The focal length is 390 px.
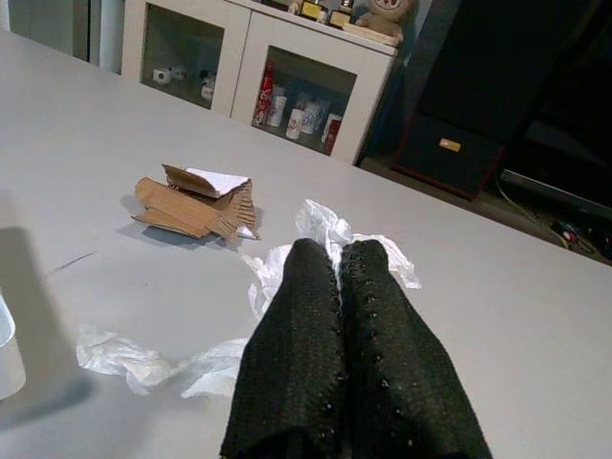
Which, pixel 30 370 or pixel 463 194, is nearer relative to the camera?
pixel 30 370

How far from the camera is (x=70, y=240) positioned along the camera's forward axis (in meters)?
0.271

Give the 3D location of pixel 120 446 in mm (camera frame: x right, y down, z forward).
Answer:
(-80, 95, 165)

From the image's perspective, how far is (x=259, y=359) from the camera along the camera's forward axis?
0.062 metres

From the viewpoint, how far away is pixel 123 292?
0.802ft

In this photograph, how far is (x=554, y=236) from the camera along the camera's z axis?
3.139 feet

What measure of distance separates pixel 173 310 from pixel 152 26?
3.436 ft

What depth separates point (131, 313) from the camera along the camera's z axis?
23.0cm

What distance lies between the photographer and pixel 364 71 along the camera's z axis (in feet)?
2.997

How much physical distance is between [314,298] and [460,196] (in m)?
1.014

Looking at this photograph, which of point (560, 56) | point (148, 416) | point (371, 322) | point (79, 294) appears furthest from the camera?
point (560, 56)

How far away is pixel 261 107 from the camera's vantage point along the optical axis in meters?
1.047

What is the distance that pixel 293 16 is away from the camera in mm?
916

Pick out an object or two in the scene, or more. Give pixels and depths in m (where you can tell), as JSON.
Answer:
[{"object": "tissue", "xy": [324, 234], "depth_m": 0.108}, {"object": "dark cabinet", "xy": [479, 105]}]

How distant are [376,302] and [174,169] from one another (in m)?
0.287

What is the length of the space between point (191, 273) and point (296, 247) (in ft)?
0.669

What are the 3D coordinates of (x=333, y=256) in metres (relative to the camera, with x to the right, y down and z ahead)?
(0.007, 0.008, 0.097)

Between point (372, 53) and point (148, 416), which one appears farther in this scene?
point (372, 53)
